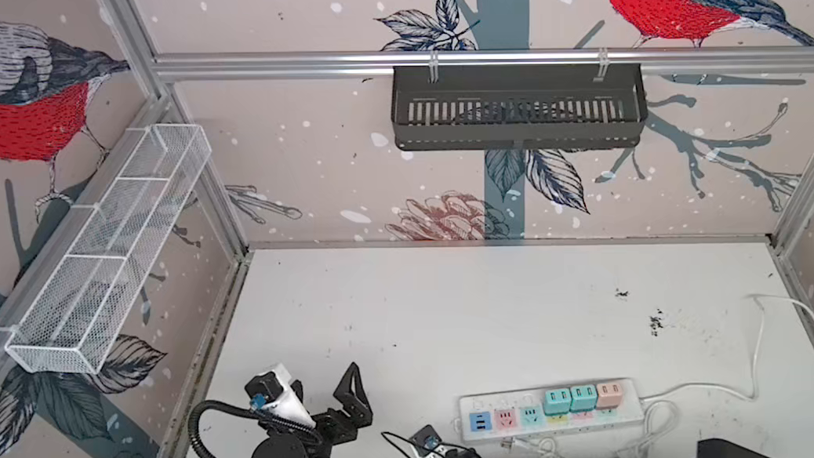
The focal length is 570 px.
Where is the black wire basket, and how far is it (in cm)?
(436, 108), 95.6 cm
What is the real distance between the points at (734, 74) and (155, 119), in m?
0.985
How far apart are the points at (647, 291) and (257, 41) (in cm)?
83.8
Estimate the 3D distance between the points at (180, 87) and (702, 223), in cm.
106.3
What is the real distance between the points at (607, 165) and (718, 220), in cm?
29.5
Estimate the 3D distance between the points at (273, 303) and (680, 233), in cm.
88.2
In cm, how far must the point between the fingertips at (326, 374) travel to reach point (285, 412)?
11.3
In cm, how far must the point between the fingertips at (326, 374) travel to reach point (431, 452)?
20.0
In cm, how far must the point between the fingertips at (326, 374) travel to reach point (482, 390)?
29.0
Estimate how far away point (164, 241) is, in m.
0.812
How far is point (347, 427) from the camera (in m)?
0.738
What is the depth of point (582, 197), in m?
1.206
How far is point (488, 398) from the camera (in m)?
0.962
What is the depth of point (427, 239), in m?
1.265
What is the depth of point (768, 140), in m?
1.093
